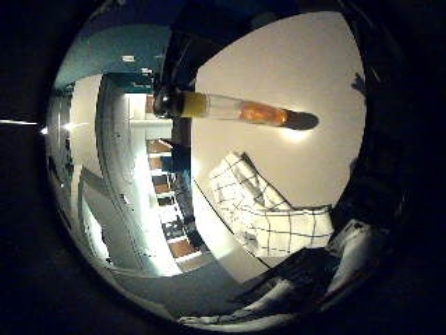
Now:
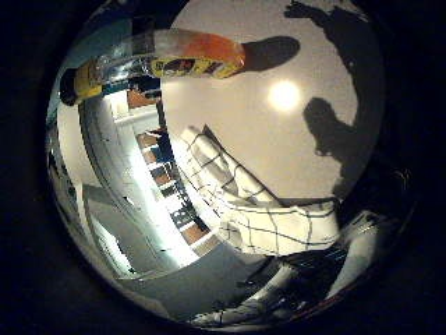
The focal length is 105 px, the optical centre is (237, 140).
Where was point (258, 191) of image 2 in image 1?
[280, 203]
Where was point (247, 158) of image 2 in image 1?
[276, 179]
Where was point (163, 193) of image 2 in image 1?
[159, 201]
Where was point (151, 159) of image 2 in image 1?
[155, 166]
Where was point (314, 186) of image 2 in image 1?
[316, 197]
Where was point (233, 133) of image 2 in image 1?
[269, 162]
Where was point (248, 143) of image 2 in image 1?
[279, 170]
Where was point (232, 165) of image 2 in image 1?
[263, 184]
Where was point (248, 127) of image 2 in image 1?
[281, 161]
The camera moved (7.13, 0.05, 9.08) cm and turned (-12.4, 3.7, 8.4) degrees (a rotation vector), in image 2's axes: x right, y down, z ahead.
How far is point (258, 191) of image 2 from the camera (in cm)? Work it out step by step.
Same point in image 1: (280, 203)
Lens distortion: too large to triangulate
Estimated depth ≈ 15.1 cm
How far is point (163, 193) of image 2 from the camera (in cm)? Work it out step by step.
Same point in image 1: (159, 201)
Lens distortion: too large to triangulate
Estimated depth ≈ 417.0 cm
